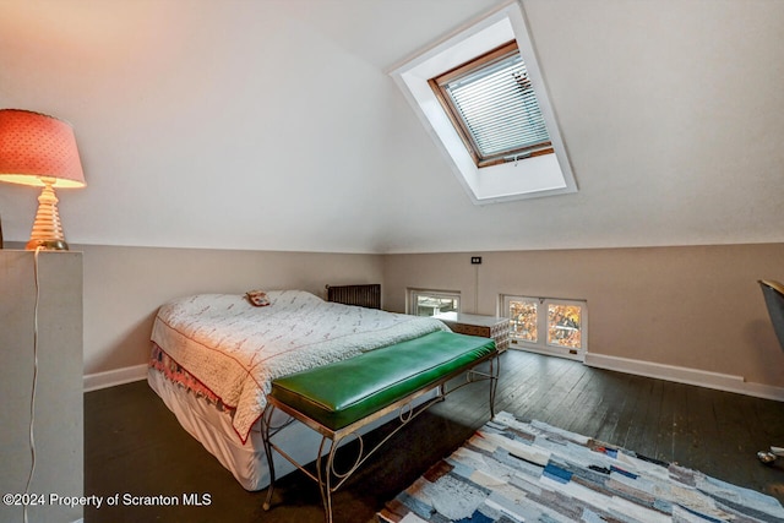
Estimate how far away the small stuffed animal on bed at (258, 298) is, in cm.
330.5
